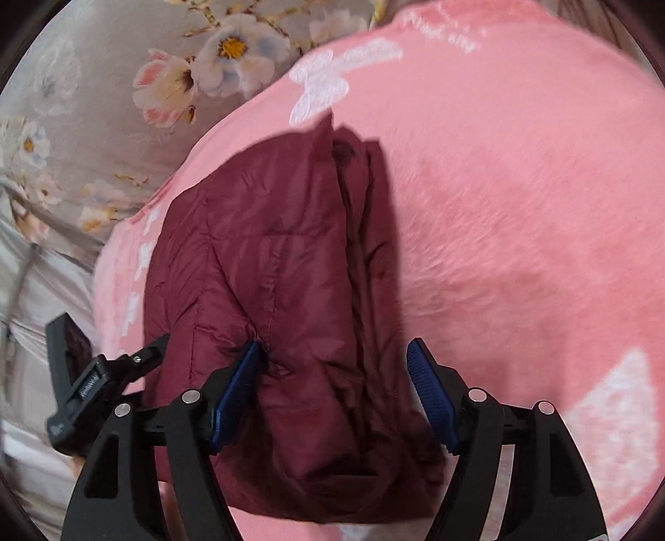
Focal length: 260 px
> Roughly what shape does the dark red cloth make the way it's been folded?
Roughly rectangular
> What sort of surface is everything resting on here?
It is resting on a soft pink fabric with white patterns.
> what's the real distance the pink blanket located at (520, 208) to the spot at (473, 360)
3.5 in
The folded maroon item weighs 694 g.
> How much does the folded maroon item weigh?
The folded maroon item weighs 694 g.
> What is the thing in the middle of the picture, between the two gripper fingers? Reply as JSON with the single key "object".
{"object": "folded maroon fabric item, possibly a jacket"}
